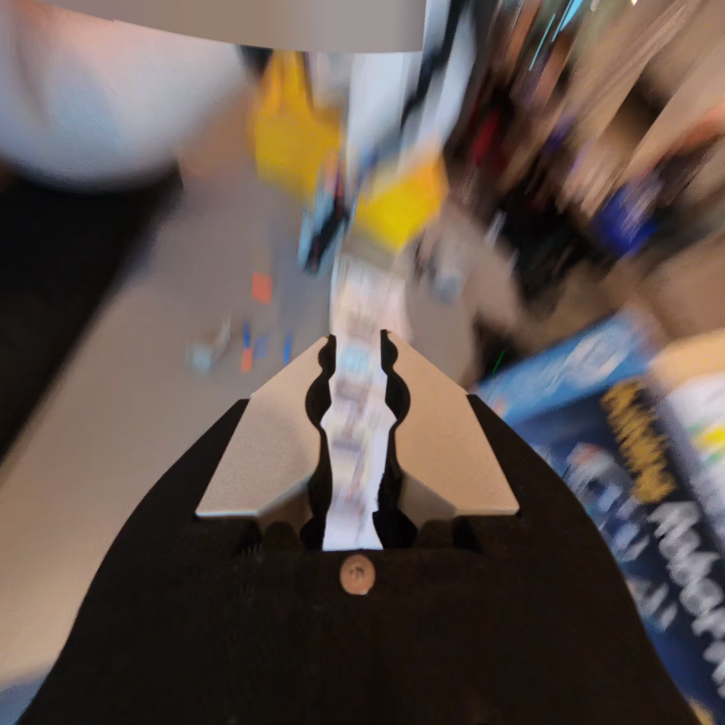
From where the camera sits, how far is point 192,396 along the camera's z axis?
278mm

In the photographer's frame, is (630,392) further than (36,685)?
Yes

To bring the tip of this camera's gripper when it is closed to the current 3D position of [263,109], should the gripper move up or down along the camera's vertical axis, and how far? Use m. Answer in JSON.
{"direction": "up", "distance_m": 0.300}

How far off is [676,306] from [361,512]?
694.3 cm

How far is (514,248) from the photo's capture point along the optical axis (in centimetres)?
268.4

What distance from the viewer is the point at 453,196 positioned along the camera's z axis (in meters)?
0.894

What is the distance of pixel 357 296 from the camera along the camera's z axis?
45.3 cm

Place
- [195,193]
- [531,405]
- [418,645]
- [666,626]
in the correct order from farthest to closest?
[195,193] > [531,405] > [666,626] > [418,645]

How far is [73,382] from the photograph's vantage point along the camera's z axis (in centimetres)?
23.8

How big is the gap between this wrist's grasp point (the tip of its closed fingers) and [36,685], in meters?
0.264

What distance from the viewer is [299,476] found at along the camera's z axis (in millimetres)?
70

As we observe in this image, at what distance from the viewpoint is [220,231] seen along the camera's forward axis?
37.7cm

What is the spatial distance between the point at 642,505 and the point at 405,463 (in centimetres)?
26.5

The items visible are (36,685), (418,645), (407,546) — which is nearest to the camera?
(418,645)

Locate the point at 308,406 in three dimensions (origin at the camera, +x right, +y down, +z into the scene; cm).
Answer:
(-1.6, 1.3, 9.2)

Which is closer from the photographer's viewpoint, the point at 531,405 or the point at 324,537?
the point at 324,537

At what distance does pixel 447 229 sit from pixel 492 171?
3443mm

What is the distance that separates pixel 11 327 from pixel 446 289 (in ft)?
1.742

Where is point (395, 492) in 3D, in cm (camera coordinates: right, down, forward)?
(0.8, 3.2, 7.4)

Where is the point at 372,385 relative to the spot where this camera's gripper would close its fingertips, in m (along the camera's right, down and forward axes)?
(0.014, 0.042, 0.235)

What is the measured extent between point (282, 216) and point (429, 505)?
47.2 centimetres

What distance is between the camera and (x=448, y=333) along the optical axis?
0.543m

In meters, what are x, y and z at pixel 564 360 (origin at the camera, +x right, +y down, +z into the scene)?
(0.211, -0.002, 0.317)

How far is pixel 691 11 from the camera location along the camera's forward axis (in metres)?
3.909

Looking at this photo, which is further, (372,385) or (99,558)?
(372,385)

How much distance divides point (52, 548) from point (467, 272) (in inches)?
28.88

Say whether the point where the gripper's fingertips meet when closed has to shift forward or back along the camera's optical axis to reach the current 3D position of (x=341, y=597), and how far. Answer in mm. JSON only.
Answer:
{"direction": "back", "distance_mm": 105}
